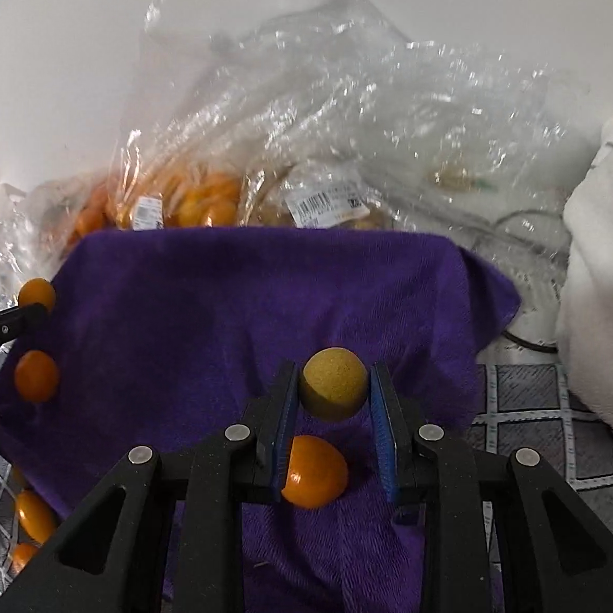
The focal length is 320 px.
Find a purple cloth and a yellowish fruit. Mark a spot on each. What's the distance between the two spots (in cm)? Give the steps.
Purple cloth: pixel (169, 326), depth ≈ 20.1 cm
Yellowish fruit: pixel (334, 378), depth ≈ 11.2 cm
Gap in the image plane ≈ 11.3 cm
Depth gap = 20.1 − 11.2 = 8.9 cm
Straight-line distance = √(gap in the image plane² + depth gap²) = √(11.3² + 8.9²) = 14.4 cm
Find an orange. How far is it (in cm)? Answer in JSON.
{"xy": [317, 472], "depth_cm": 11.2}
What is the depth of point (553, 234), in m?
0.202
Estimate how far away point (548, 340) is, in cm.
16.0
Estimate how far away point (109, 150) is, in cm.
31.8
